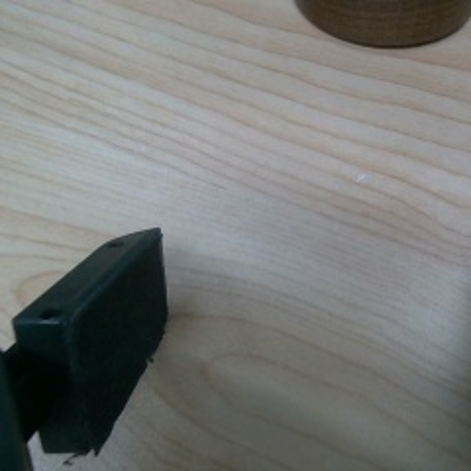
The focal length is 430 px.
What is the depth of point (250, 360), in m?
0.096
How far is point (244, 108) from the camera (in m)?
0.130
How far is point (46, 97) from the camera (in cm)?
13.3
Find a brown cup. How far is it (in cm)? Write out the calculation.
Pixel: (383, 24)
Endpoints: (314, 23), (462, 23)
Size in the image = 462 - 314 = 148 px
Actual size ≈ 4.9 cm
Distance from the camera = focal length · actual size / size in the image = 430 · 4.9 / 148 = 14.2 cm
